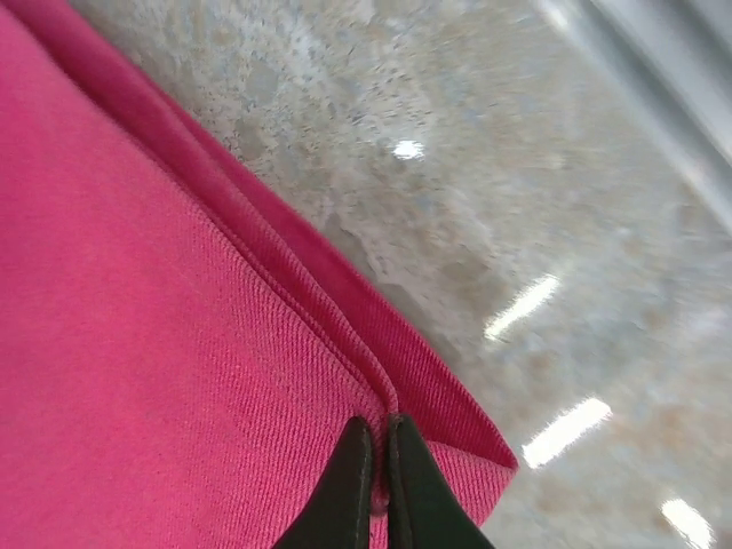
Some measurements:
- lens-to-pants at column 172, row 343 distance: 5 inches.
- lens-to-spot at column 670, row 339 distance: 5 inches.
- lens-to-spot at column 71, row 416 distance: 5 inches.
